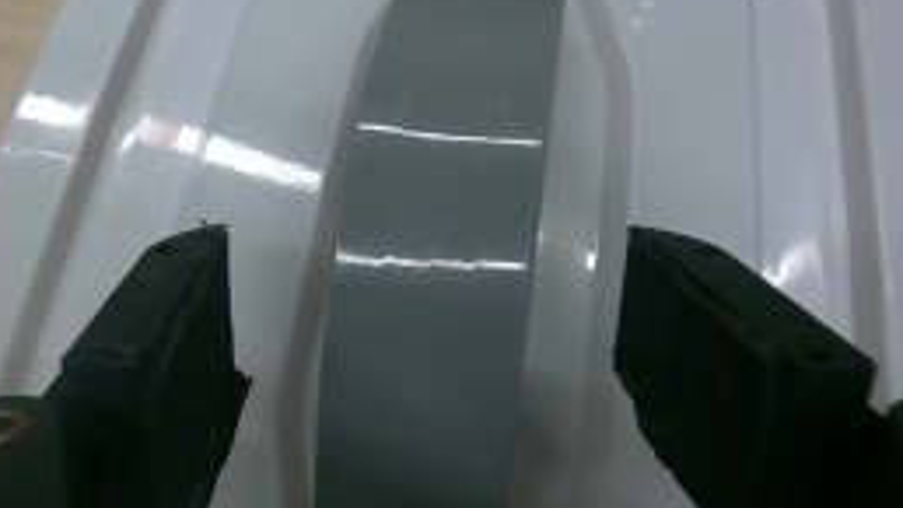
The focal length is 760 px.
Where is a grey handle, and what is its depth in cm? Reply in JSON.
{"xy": [442, 303], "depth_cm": 9.2}
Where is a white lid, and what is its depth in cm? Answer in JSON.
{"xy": [845, 75], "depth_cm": 14.8}
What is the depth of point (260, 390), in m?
0.124
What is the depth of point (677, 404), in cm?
8.2
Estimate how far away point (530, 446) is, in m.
0.123
